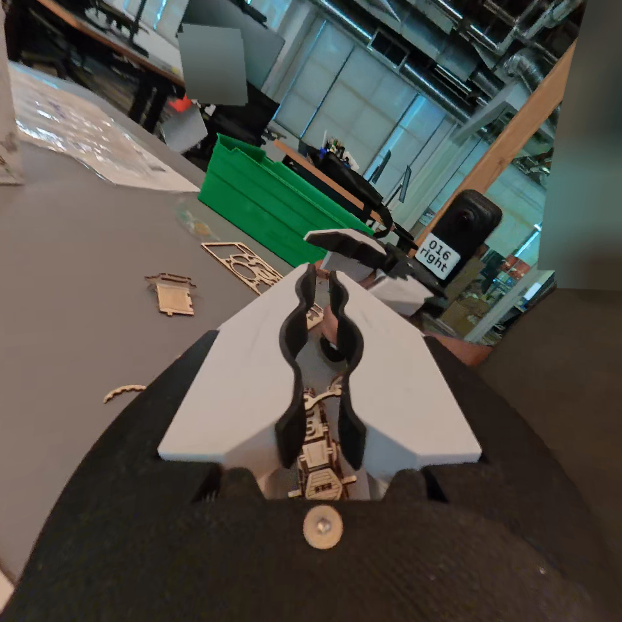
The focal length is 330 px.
If you stretched a string from point (327, 322) straight to point (447, 12), how long would it be? About 480.2 cm
how far away is point (508, 150) from the camera in this shot About 241.5 cm
Tell me whether point (104, 179) is closer to the camera than point (327, 322). Nope
Compared with point (233, 368), is point (447, 12) farther from the camera? Yep
Let me know whether point (496, 526) is farther from the camera than 12 cm. Nope
what is distance of point (509, 426) to the camera About 6.8 cm
If you stretched a string from point (496, 526) straight to point (104, 179), how long would it be? About 47.8 cm
